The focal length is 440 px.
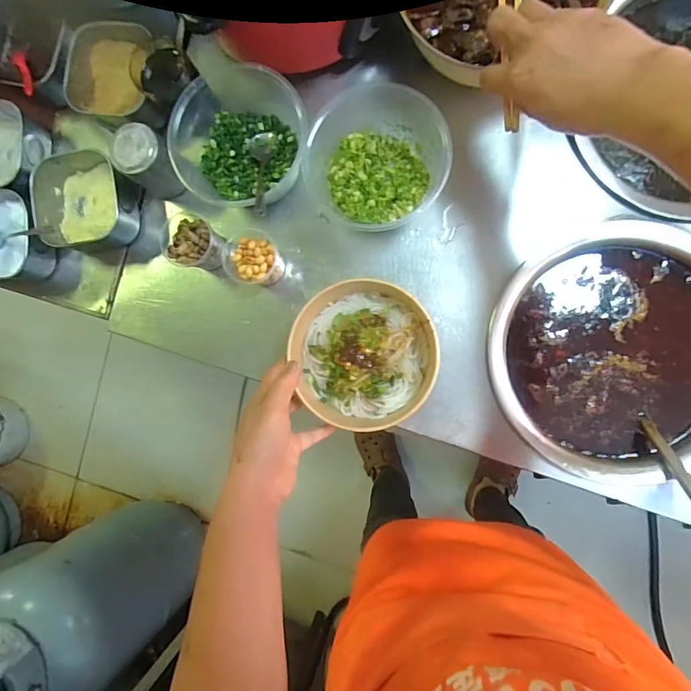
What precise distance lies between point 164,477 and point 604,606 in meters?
1.36

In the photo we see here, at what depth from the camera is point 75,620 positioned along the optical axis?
87.6 cm

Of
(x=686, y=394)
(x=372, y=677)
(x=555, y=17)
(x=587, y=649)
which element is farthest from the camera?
(x=686, y=394)

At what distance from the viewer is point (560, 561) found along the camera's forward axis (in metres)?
0.60

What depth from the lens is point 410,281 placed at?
0.49 meters

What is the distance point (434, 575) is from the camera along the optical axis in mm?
560

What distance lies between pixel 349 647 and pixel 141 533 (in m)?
0.70

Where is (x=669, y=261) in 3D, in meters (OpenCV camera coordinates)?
(0.346, -0.090, 0.469)

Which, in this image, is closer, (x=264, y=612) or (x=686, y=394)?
(x=264, y=612)

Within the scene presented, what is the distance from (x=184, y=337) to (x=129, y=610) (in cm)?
76.8

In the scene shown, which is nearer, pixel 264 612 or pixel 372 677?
pixel 264 612

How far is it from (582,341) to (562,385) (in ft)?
0.17

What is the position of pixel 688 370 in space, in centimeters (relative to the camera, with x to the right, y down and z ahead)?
(37.1, 2.7, 47.5)

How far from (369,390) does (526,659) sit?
0.25 metres

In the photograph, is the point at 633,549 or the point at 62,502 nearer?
the point at 633,549

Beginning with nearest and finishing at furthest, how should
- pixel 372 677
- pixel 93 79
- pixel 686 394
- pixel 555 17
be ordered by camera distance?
pixel 555 17 → pixel 372 677 → pixel 686 394 → pixel 93 79

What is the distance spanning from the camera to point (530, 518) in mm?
1158

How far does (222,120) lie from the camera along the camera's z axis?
493 mm

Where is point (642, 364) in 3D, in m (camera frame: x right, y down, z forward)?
(0.324, 0.021, 0.478)

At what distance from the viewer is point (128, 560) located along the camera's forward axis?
0.96 meters

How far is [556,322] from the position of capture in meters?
0.49

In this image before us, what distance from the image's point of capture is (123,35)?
0.55 m

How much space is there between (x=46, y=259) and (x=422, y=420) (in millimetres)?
496
